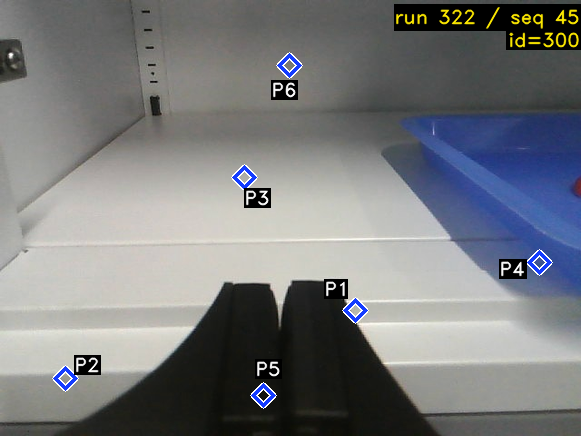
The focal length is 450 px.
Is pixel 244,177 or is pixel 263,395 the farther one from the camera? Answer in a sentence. Pixel 244,177, it's more distant.
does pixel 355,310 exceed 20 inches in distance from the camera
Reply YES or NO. NO
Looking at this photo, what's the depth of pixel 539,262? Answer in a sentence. It's about 8.3 inches away.
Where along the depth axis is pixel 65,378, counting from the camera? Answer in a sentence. I'd say 6.7 inches.
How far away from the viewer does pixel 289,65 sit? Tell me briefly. Maybe 21.8 inches.
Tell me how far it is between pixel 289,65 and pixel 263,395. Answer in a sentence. I get 20.4 inches.
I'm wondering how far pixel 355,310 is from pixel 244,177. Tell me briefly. Approximately 6.8 inches.
